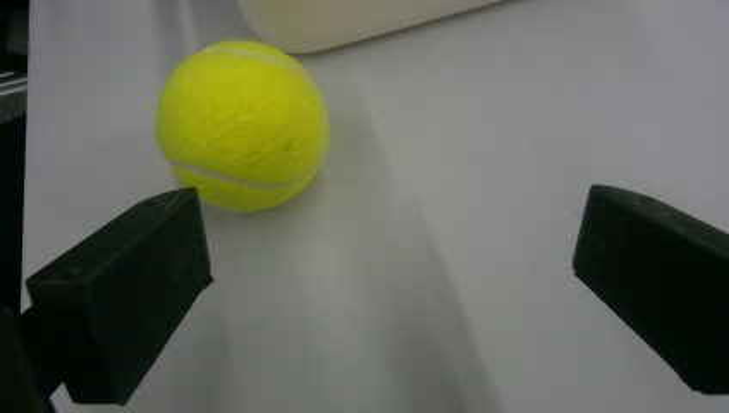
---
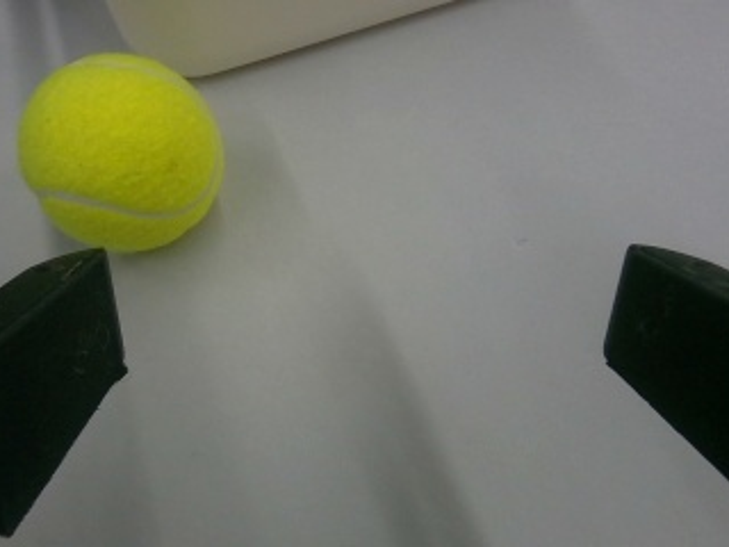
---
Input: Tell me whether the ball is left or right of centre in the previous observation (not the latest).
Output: left
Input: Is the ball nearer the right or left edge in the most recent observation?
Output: left
